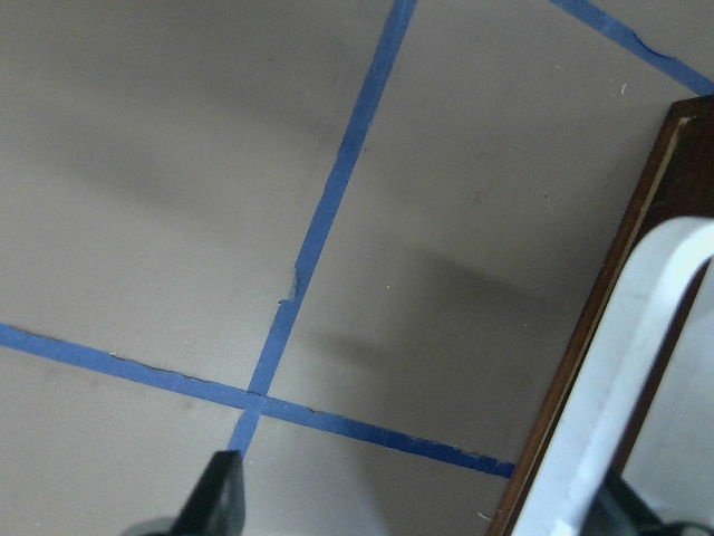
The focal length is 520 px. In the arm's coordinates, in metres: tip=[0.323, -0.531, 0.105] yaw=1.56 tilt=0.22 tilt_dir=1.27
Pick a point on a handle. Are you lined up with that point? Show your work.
Handle: at (640, 369)
Going straight down, the gripper lands at: (338, 351)
Offset right in the picture: about 0.063 m
Offset up in the picture: about 0.032 m (measured in the arm's xy plane; from this camera angle, the point appears below the landing spot)
Picture right, in the arm's axes = (cos(yaw), sin(yaw)) = (cos(1.56), sin(1.56)) = (0.011, 1.000)
Picture up, in the arm's axes = (-sin(yaw), cos(yaw)) = (-1.000, 0.011)
Move = offset right * picture right + offset up * picture up = 0.063 * (0.011, 1.000) + 0.032 * (-1.000, 0.011) = (-0.031, 0.063) m
Target = tip + move = (0.323, -0.531) + (-0.031, 0.063) = (0.292, -0.468) m
Length of the move = sqrt((-0.031)^2 + 0.063^2) = 0.070 m
Lined up (within 0.02 m)? 0.070 >= 0.02, so no
